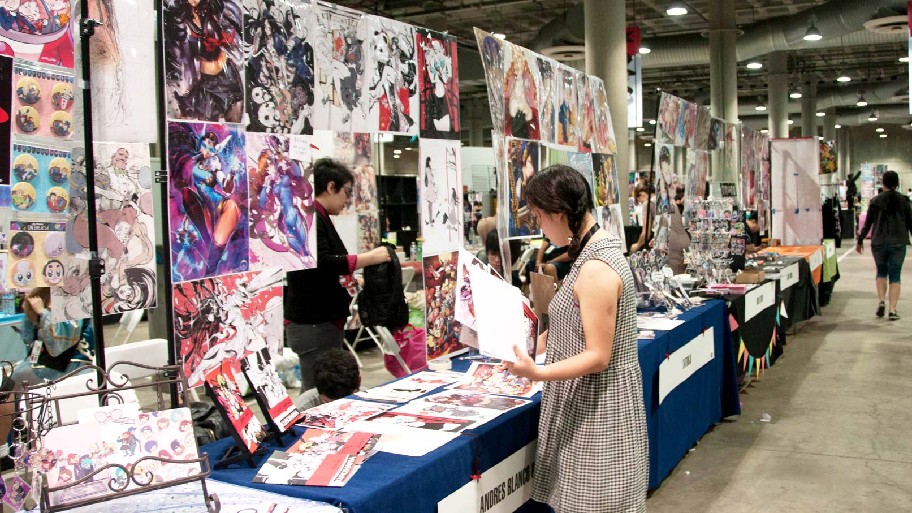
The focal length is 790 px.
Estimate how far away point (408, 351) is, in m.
3.404
